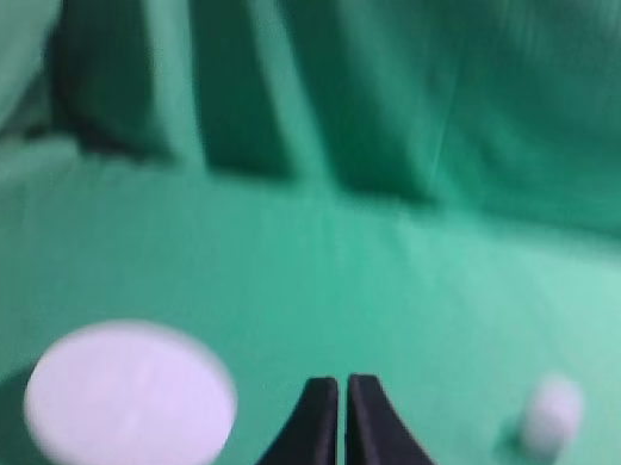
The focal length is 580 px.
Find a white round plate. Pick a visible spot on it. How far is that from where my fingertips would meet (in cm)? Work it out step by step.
Where the fingertips would meet: pixel (346, 421), depth ~ 12.0 cm
White round plate: pixel (132, 402), depth ~ 33.2 cm
Forward = object depth - fingertip depth = 33.2 - 12.0 = 21.2 cm
Right of the fingertips ~ -11.6 cm
Down from the fingertips ~ 4.5 cm
Straight-line distance = sqrt(forward**2 + right**2 + down**2) = sqrt(21.2**2 + (-11.6)**2 + 4.5**2) = 24.6 cm
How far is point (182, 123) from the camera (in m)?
0.704
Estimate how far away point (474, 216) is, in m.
0.722
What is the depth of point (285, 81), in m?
0.710
